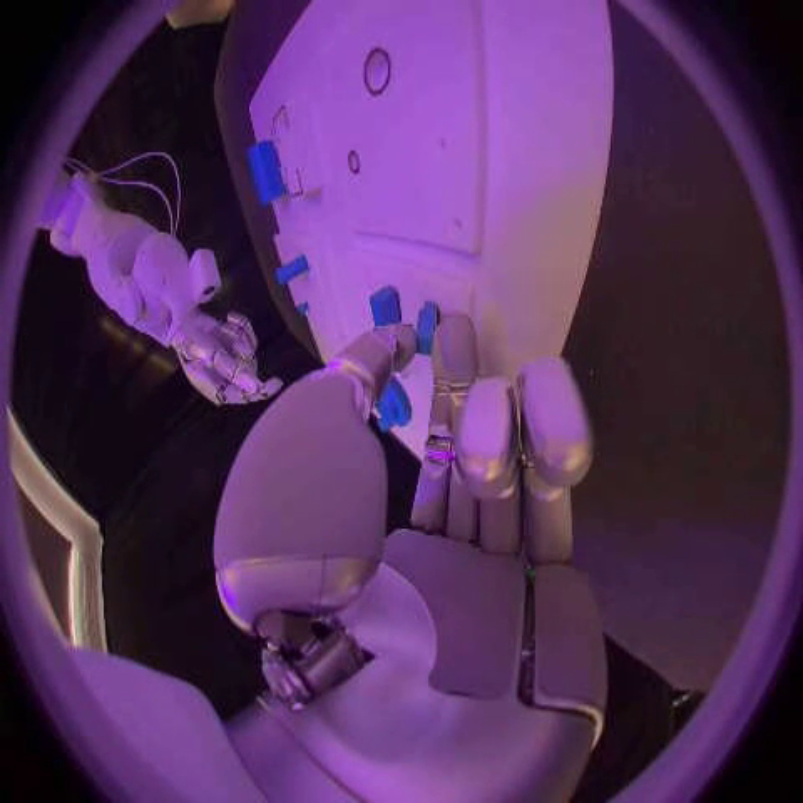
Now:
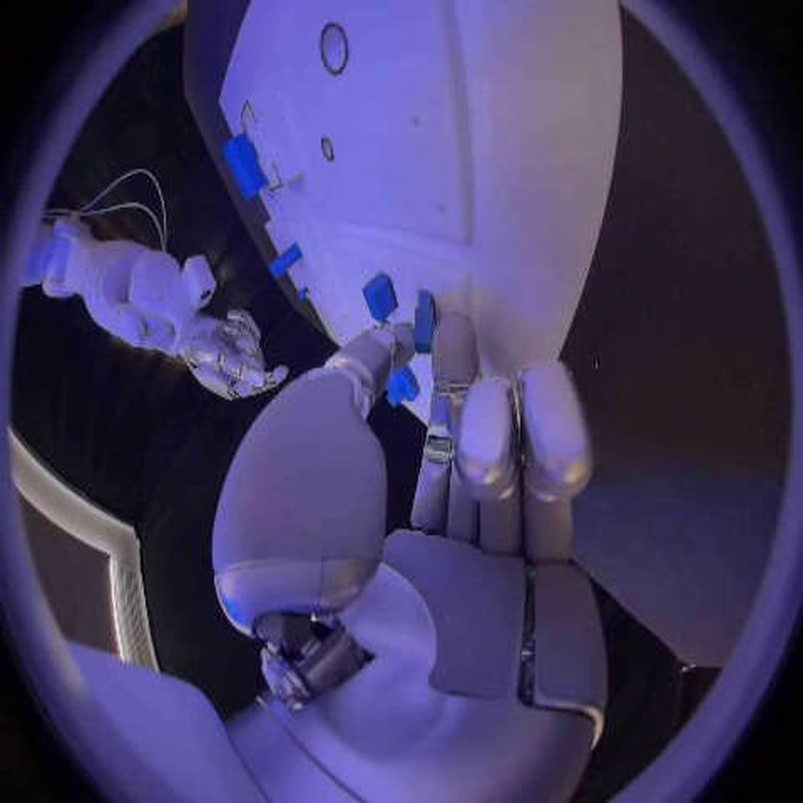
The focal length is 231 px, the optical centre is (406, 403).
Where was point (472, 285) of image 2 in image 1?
[477, 297]
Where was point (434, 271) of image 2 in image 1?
[441, 284]
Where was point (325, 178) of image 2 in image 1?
[346, 190]
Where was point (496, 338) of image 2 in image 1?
[495, 350]
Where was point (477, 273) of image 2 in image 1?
[482, 285]
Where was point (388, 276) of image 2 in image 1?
[395, 289]
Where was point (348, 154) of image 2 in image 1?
[374, 169]
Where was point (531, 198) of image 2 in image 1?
[534, 216]
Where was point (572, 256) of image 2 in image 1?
[569, 267]
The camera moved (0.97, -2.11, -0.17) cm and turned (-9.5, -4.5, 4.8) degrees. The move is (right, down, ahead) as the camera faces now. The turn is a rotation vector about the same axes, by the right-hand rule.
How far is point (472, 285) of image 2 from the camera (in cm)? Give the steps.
Same point in image 1: (477, 297)
Lens distortion: too large to triangulate
Depth ~ 10.6 cm
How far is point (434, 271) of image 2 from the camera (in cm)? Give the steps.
Same point in image 1: (441, 284)
Lens distortion: too large to triangulate
Depth ~ 11.8 cm
